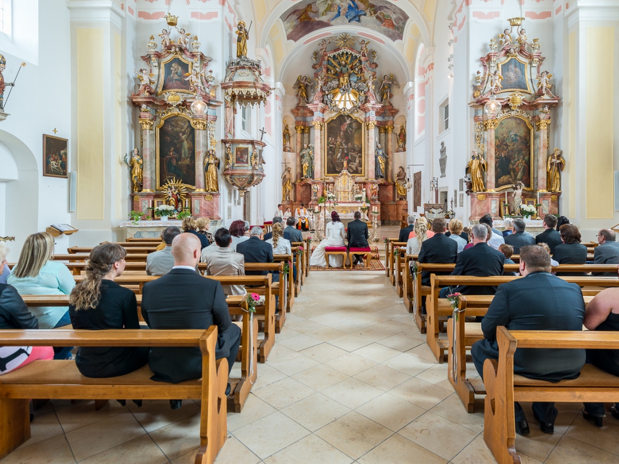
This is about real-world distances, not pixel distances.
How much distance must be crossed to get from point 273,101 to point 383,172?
5986mm

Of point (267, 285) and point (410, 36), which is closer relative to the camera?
point (267, 285)

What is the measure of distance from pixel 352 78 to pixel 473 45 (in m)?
11.1

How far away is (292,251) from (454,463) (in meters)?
4.65

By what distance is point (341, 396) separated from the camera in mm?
3419

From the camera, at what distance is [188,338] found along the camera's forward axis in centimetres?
240

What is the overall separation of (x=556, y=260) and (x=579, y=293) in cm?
264

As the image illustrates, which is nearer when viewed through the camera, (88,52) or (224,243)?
(224,243)

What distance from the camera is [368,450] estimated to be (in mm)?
2707

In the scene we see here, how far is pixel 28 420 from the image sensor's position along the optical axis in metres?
2.93

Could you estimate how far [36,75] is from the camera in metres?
8.25

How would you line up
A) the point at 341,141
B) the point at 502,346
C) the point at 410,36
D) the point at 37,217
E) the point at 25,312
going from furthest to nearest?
1. the point at 341,141
2. the point at 410,36
3. the point at 37,217
4. the point at 25,312
5. the point at 502,346

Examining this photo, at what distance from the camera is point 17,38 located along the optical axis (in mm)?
8090

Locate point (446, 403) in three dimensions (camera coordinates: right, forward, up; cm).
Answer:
(97, 323, -119)

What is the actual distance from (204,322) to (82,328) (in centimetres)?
66

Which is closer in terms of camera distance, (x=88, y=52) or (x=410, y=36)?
(x=88, y=52)

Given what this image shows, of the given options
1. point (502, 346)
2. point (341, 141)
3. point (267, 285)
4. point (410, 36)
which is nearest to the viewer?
point (502, 346)

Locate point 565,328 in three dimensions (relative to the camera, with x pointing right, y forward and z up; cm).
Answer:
(142, 249, -53)

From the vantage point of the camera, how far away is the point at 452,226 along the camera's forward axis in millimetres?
5913

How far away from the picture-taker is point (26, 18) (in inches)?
319

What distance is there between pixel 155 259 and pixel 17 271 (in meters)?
1.20

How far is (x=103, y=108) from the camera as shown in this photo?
30.8 ft

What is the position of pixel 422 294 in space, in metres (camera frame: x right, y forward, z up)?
(1.29, 5.20, -0.70)
